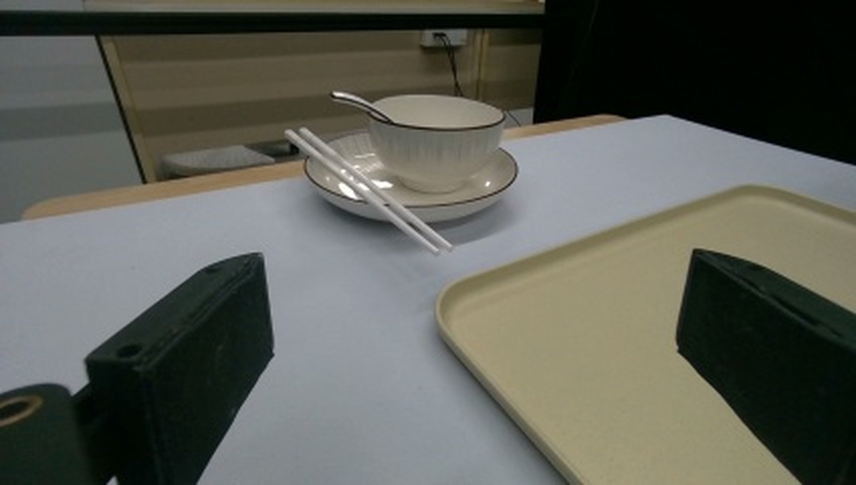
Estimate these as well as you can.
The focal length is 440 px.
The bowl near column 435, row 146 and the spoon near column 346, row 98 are 79 mm apart.
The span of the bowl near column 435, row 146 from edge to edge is 100 mm.
